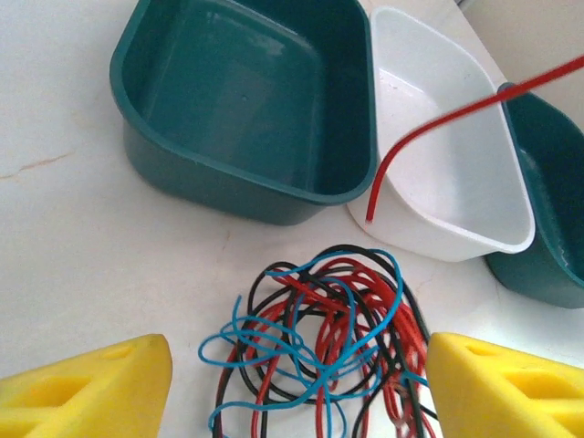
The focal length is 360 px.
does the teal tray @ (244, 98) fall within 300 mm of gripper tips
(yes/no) Yes
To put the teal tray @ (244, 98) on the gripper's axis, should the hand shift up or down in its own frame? Up
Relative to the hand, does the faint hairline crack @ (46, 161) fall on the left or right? Left
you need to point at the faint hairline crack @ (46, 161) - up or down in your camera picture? Up
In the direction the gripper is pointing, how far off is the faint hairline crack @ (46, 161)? 130 mm
